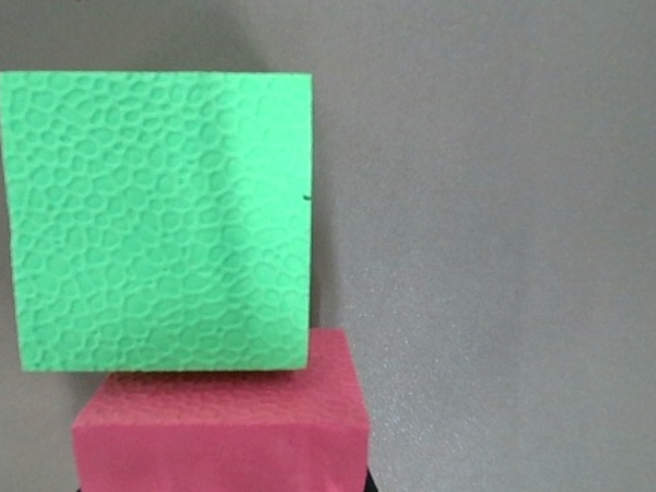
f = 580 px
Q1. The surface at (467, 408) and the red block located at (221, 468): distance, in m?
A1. My estimate is 0.107 m.

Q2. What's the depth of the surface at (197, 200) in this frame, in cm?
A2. It's roughly 11.4 cm from the lens.

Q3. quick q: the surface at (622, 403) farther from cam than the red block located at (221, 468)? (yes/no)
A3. yes

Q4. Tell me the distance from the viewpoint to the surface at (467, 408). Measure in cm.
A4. Its depth is about 20.1 cm.

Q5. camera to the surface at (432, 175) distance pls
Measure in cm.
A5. It's about 18.3 cm away.

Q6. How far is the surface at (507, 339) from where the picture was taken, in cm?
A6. Estimated at 19.8 cm.

